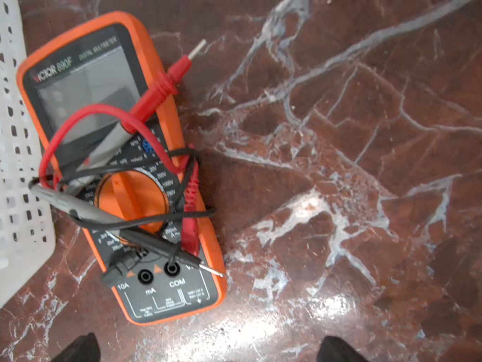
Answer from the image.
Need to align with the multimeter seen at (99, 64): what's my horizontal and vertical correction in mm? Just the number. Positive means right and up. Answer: (-60, 97)
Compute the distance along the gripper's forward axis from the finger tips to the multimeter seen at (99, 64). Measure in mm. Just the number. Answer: 85
